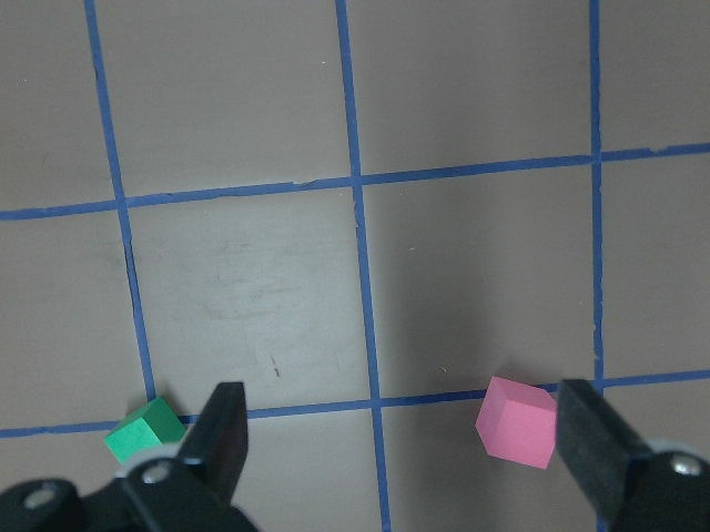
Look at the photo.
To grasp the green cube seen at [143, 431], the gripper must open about 42 mm.
